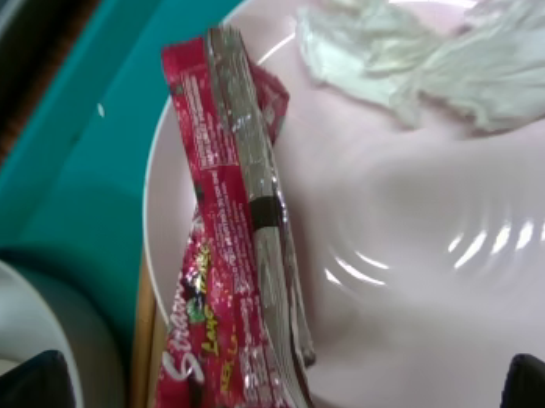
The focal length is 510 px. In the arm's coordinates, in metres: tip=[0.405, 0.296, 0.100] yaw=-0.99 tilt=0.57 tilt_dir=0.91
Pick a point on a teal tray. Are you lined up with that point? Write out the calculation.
Teal tray: at (58, 213)
Where the gripper would land: (339, 315)
Error right in the image ≈ -0.127 m
Error up in the image ≈ 0.042 m
Image right, in the arm's axes = (cos(yaw), sin(yaw)) = (cos(-0.99), sin(-0.99)) = (0.549, -0.836)
Image up, in the arm's axes = (-sin(yaw), cos(yaw)) = (0.836, 0.549)
Move = error right × image right + error up × image up = -0.127 × (0.549, -0.836) + 0.042 × (0.836, 0.549) = (-0.035, 0.129) m
New position = tip + move = (0.405, 0.296) + (-0.035, 0.129) = (0.370, 0.425) m
Length of the move = √((-0.035)² + 0.129²) = 0.134 m
Lined up (within 0.02 m)? 0.134 ≥ 0.02, so no
